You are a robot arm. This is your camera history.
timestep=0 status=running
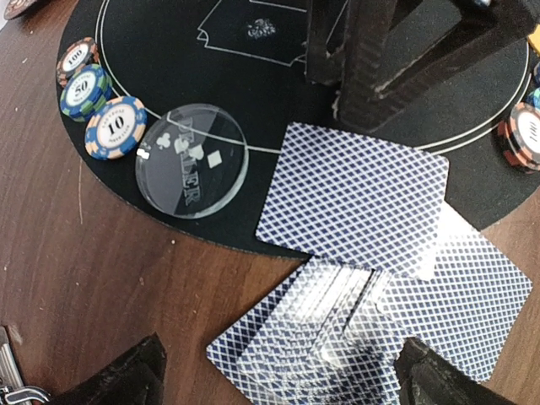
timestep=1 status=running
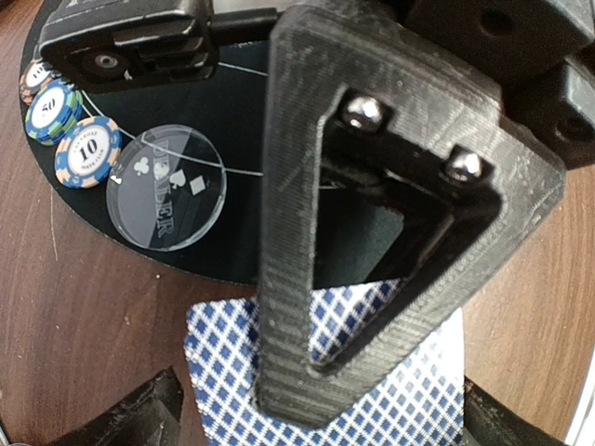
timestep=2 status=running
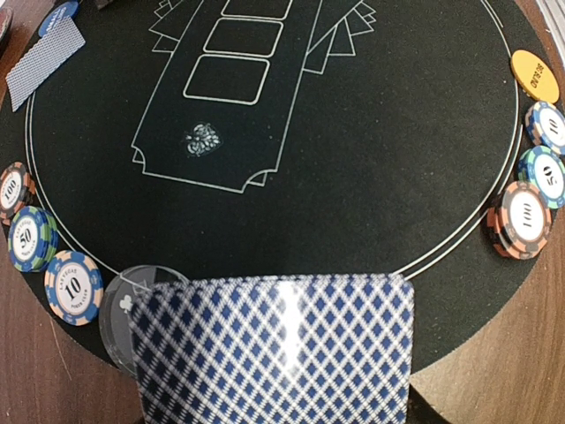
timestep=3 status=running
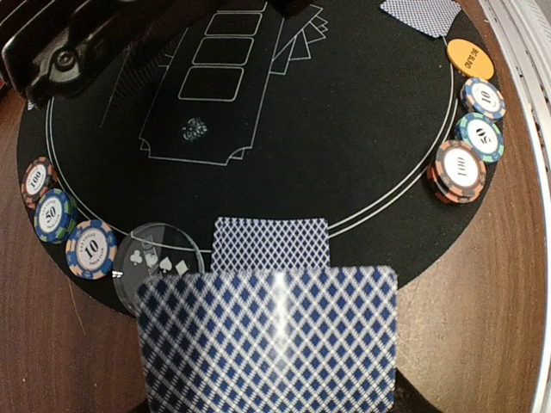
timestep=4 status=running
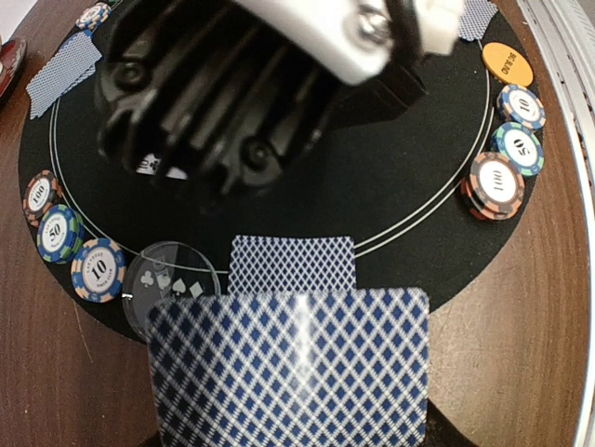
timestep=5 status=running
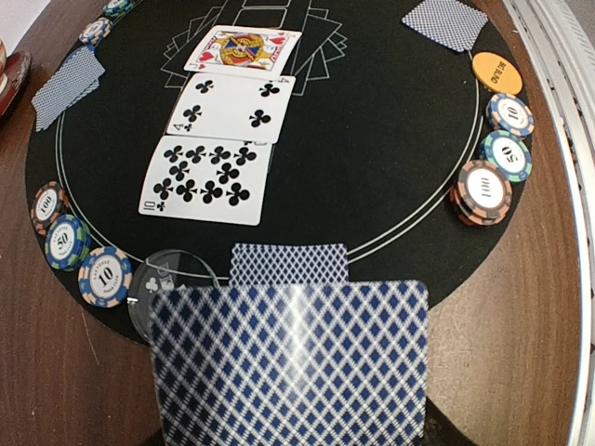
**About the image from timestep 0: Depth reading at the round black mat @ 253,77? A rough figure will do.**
0.15 metres

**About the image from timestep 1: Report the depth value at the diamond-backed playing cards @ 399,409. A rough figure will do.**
0.06 metres

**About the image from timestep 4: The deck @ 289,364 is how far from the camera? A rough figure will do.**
0.06 metres

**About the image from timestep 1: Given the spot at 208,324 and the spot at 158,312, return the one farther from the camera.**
The spot at 158,312

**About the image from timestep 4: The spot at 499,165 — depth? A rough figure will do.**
0.16 metres

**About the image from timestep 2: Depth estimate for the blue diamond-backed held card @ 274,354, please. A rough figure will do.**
0.06 metres

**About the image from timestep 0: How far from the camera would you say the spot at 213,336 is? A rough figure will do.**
0.13 metres

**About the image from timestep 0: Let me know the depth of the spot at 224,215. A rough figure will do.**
0.14 metres

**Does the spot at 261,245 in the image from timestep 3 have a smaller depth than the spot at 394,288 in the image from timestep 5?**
No

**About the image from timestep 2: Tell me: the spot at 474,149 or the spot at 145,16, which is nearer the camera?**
The spot at 474,149

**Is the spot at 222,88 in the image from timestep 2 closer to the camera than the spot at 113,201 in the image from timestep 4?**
Yes

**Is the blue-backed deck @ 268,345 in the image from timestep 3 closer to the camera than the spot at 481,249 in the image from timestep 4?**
Yes

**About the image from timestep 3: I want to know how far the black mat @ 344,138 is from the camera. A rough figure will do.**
0.18 metres

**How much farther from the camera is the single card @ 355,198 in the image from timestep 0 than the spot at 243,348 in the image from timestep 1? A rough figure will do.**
0.07 metres

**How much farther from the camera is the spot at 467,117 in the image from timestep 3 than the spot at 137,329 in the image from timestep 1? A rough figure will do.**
0.04 metres

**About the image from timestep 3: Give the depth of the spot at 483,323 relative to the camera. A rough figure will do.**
0.15 metres

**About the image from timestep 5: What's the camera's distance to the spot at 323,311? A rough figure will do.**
0.06 metres

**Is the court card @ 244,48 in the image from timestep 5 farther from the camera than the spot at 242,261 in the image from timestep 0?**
Yes

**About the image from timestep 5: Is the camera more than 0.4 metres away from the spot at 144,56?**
No

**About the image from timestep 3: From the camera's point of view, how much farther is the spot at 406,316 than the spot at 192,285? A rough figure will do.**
0.10 metres

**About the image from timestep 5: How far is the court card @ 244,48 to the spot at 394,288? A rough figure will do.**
0.24 metres

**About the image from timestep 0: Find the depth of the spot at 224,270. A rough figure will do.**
0.13 metres

